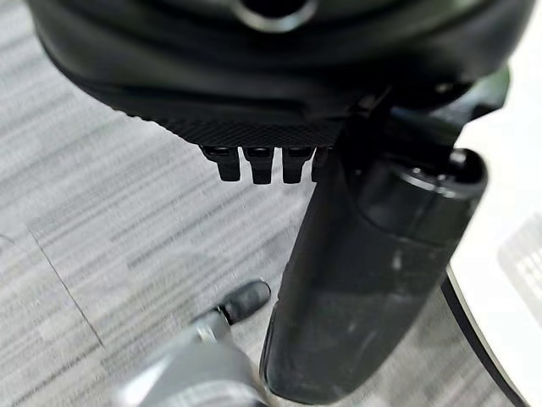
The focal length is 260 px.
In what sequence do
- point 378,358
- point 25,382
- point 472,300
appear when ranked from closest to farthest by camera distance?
1. point 378,358
2. point 472,300
3. point 25,382

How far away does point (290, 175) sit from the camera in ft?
0.50

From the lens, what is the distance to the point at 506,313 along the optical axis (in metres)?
0.28

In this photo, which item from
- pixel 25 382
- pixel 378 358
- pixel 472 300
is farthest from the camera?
pixel 25 382

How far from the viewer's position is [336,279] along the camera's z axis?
61 millimetres

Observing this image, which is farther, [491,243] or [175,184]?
[175,184]

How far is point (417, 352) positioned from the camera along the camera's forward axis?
24.93 inches

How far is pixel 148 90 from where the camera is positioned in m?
0.05

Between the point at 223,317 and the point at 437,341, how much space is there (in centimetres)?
52.8

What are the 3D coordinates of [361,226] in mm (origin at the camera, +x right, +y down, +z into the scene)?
(16, 3, 55)

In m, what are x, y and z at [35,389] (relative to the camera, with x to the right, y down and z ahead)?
(-0.513, 0.360, 0.516)

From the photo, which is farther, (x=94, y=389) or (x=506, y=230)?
(x=94, y=389)

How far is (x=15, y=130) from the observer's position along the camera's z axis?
2.032ft

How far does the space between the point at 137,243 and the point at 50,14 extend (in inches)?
25.14

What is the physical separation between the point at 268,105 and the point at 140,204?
0.66 m

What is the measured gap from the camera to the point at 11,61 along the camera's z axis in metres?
0.65

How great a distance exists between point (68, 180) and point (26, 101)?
0.807ft

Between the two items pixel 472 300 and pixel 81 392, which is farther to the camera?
pixel 81 392

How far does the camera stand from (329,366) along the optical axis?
7.2cm

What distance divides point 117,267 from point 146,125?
0.35 metres

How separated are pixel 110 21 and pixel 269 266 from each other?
0.60 m

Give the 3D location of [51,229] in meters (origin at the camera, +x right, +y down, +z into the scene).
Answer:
(-0.529, 0.034, 0.583)

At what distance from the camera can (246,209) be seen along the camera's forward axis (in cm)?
64.3
